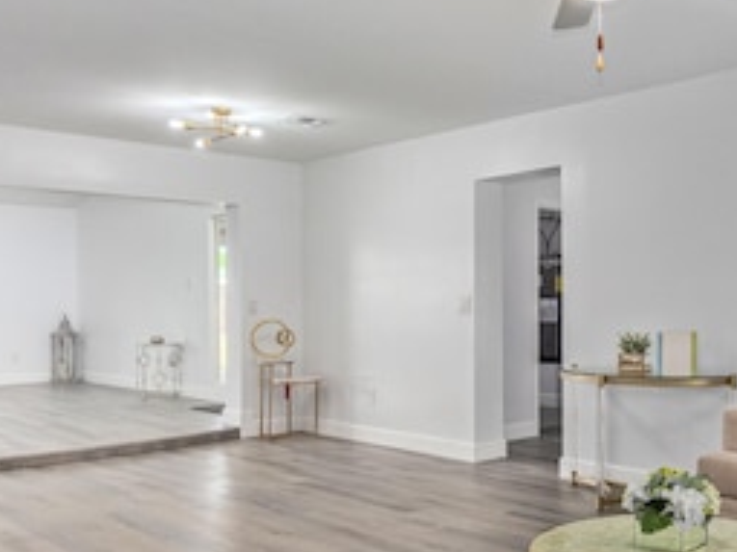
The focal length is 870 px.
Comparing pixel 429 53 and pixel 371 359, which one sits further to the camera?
pixel 371 359

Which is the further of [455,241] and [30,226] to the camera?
[30,226]

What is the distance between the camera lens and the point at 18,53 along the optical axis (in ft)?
17.2

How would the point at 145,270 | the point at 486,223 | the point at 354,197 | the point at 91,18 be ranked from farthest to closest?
the point at 145,270
the point at 354,197
the point at 486,223
the point at 91,18

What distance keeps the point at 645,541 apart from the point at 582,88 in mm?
3443

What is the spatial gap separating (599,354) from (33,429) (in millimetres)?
5508

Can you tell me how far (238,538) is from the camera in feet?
15.5

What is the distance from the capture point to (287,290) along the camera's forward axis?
8.58 metres

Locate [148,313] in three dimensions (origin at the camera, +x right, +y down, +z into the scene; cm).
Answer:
(-255, 47, 1171)

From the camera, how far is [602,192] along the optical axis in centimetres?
556

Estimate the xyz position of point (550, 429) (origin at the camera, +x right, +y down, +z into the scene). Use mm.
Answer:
(1714, 1433, 7928)

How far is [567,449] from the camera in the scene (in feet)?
19.1

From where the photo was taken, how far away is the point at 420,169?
718cm

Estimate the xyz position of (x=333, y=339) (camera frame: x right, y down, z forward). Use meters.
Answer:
(-0.25, 0.58, 8.23)

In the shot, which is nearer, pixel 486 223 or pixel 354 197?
pixel 486 223

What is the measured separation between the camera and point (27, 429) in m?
8.75

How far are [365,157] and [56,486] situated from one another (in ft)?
11.4

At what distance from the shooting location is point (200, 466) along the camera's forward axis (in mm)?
6919

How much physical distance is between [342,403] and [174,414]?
215 cm

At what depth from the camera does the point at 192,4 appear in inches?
166

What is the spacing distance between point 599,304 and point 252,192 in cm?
392

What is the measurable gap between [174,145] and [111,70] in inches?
99.9

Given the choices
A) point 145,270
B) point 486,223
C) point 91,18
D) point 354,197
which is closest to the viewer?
point 91,18
